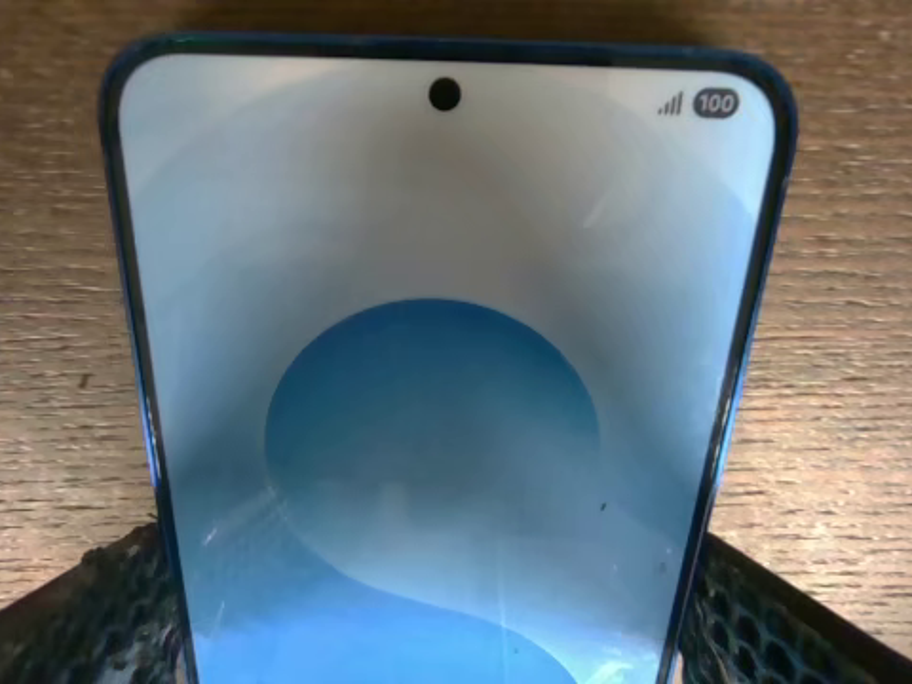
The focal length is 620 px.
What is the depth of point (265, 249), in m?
0.069
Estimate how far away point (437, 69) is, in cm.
6.3
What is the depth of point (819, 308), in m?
0.084
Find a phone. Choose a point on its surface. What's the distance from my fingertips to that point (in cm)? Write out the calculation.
Where the fingertips would meet: at (433, 561), depth ≈ 9.5 cm
Phone: at (445, 225), depth ≈ 6.8 cm
Forward = object depth - fingertip depth = 6.8 - 9.5 = -2.7 cm
Right of the fingertips ≈ 0.2 cm
Down from the fingertips ≈ -4.7 cm
Straight-line distance = √(forward² + right² + down²) = √((-2.7)² + 0.2² + (-4.7)²) = 5.4 cm
